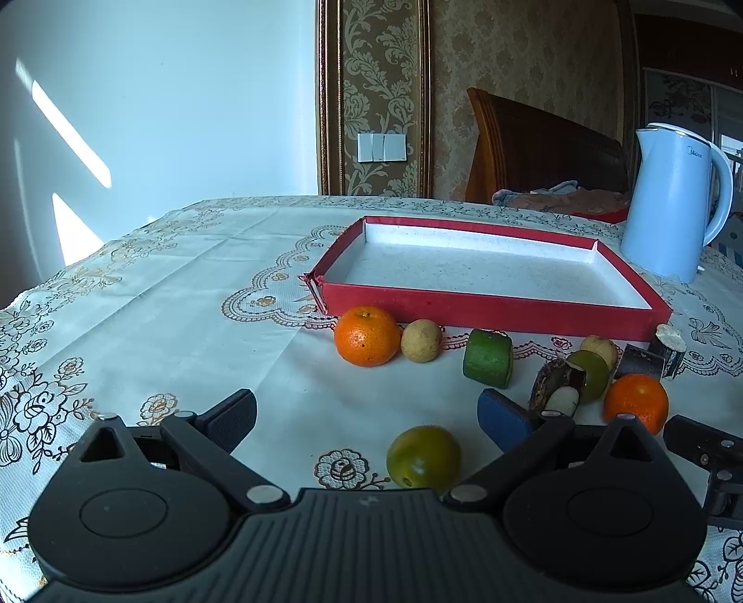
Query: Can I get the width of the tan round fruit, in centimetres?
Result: 2.8 cm
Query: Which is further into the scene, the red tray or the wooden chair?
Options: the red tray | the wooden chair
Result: the wooden chair
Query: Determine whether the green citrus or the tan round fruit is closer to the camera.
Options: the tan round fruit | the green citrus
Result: the green citrus
